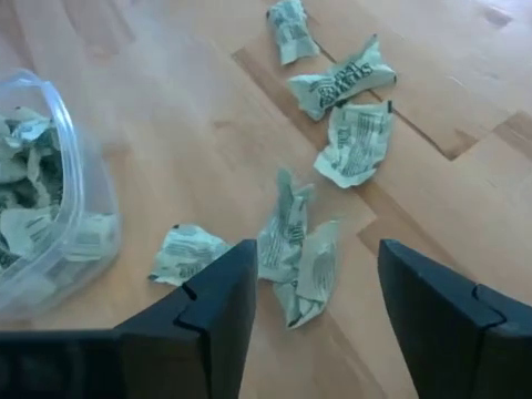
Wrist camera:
How far must the fingertips go to be at the green sachet at (364, 72), in cm? Roughly is fine. Spell it out. twelve centimetres
